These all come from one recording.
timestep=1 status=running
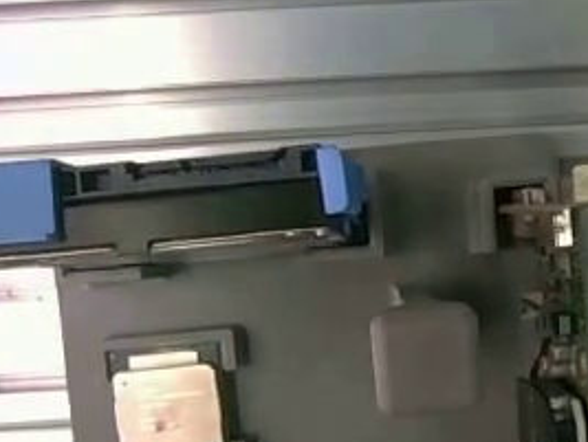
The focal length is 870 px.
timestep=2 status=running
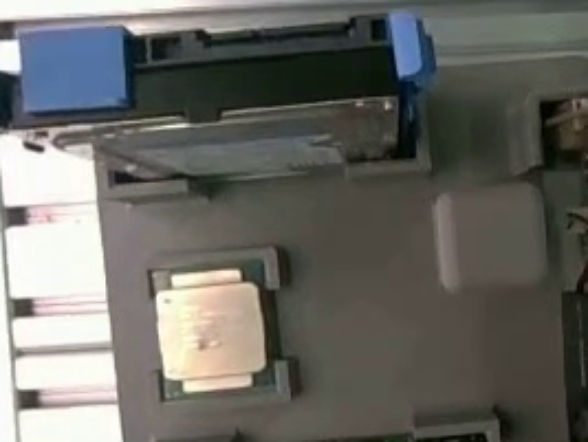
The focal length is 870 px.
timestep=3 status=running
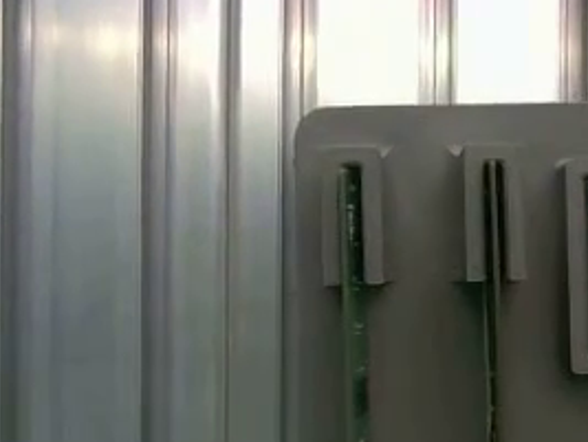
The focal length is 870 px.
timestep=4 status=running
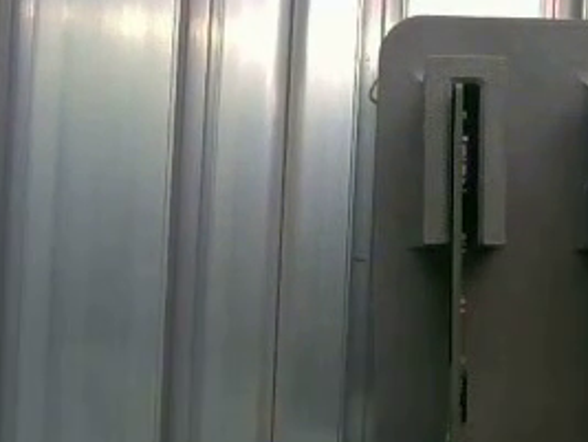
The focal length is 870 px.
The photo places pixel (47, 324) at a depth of 19.6 centimeters.
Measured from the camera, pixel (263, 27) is 19.6 centimeters away.
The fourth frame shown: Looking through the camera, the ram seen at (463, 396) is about 16.9 centimeters away.
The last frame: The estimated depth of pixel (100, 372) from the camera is 19.4 centimeters.
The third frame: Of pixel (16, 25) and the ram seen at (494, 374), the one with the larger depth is pixel (16, 25).
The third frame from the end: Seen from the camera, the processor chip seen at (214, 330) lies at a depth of 36.2 centimeters.
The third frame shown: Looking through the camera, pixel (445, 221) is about 23.9 centimeters away.
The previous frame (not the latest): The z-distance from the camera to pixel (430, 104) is 25.2 centimeters.
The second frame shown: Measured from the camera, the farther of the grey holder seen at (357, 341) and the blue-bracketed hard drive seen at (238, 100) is the grey holder.
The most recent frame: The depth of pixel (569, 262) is 17.8 centimeters.
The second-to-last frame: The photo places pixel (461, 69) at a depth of 24.9 centimeters.
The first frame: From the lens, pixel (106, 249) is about 23.0 centimeters away.
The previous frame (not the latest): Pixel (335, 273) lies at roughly 22.0 centimeters from the camera.
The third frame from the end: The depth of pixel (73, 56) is 22.9 centimeters.
